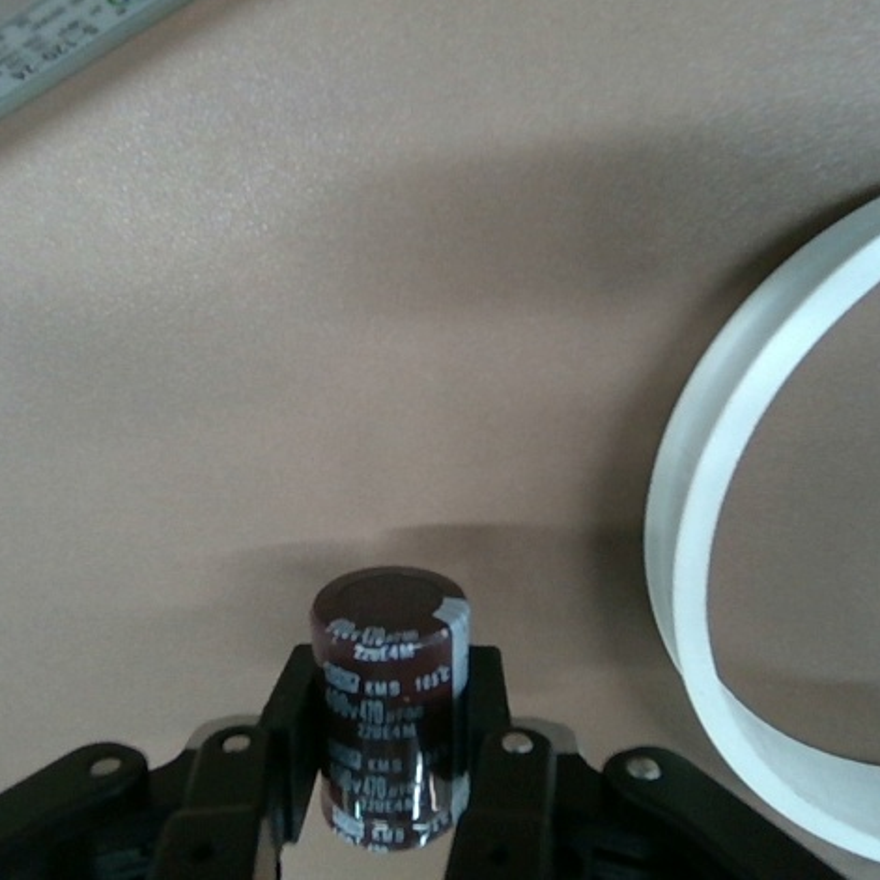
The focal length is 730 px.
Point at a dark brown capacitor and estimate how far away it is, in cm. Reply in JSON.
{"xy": [385, 703], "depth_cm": 12.7}
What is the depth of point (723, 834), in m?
0.09
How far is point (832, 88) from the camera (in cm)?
14.2
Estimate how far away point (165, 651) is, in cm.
18.6
